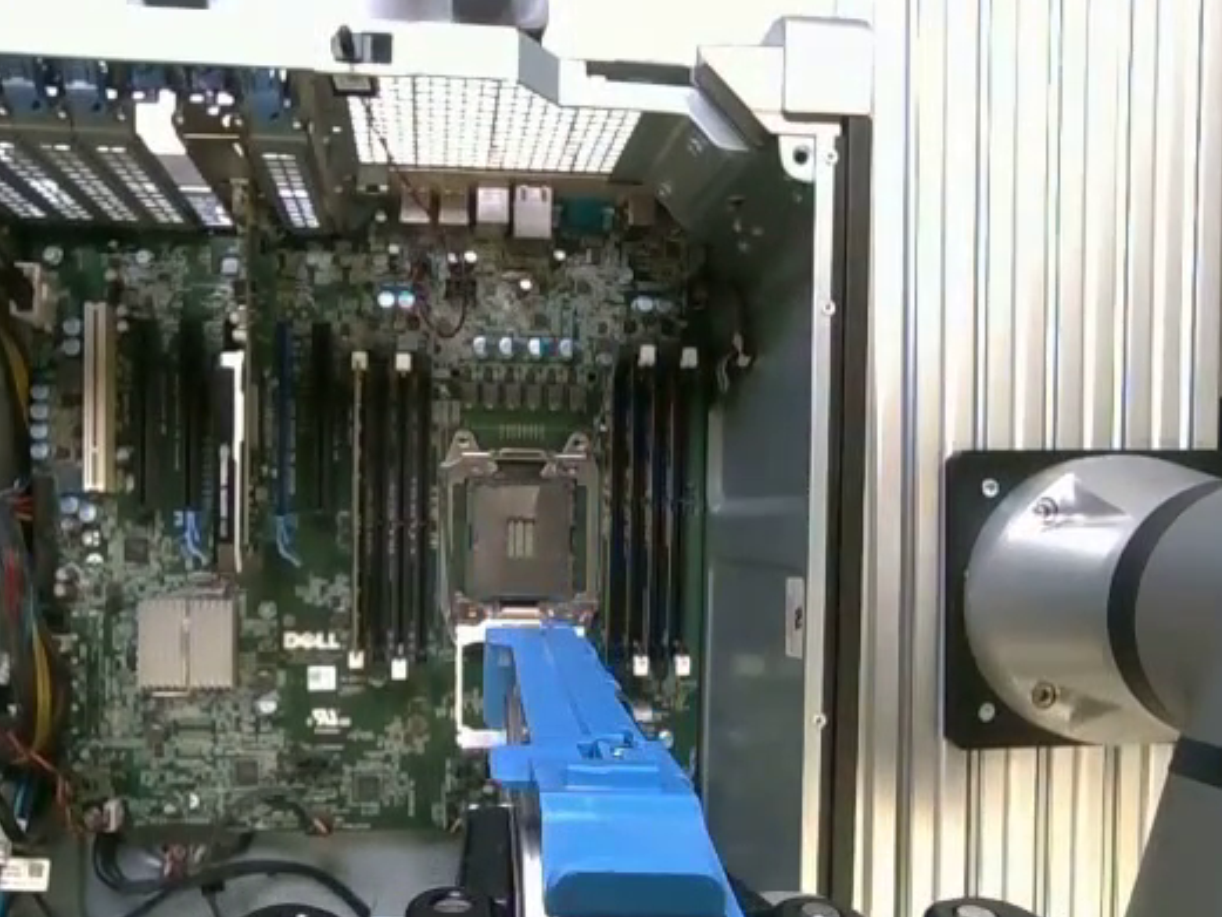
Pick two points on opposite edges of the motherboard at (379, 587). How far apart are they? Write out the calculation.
Actual size ≈ 28.7 cm
Endpoints: (359, 238), (394, 826)
Size in pixels = sqrt((394 - 359)^2 + (826 - 238)^2) = 589 px
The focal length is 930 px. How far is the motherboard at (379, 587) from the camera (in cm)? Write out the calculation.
Depth = focal length * actual size / size in pixels = 930 * 28.7 / 589 = 45.3 cm
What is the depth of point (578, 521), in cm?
45.7
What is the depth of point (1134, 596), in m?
0.397
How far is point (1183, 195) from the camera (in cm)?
50.5
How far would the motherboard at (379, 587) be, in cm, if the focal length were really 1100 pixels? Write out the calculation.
Depth = focal length * actual size / size in pixels = 1100 * 28.7 / 589 = 53.6 cm
